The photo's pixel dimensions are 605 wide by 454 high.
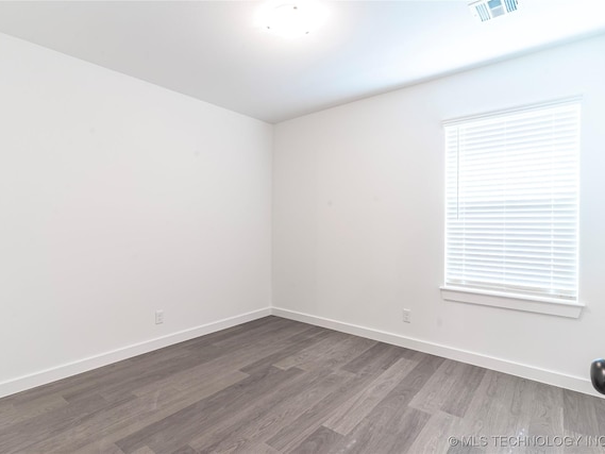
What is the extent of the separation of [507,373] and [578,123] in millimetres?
2054

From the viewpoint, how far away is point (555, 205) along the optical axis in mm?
2509

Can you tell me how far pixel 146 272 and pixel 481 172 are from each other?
3.30 m

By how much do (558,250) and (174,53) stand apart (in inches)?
135

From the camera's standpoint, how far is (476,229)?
2899 millimetres

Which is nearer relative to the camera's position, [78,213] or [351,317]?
[78,213]

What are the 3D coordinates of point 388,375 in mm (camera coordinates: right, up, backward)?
(721, -1247, -2692)

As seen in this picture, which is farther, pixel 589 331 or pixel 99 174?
pixel 99 174

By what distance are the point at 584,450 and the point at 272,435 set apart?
5.81 feet

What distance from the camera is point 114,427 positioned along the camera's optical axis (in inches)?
78.7

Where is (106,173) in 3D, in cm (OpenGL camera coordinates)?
(-178, 48, -292)

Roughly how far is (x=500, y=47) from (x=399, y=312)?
2.50 m

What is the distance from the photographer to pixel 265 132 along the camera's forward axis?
4476mm

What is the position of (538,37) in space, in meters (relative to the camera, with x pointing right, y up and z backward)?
(1.74, 1.39, -2.37)

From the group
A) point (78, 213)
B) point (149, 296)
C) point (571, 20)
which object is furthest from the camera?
point (149, 296)

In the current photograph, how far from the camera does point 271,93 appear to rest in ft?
11.2

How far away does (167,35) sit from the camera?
238 cm

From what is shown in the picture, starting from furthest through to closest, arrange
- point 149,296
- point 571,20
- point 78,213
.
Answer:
1. point 149,296
2. point 78,213
3. point 571,20

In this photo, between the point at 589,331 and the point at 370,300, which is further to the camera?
the point at 370,300

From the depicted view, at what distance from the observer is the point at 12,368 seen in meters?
2.40

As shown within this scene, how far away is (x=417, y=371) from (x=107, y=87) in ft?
12.2

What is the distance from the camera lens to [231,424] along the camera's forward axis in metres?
2.04

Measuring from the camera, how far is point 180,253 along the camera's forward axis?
11.4 ft
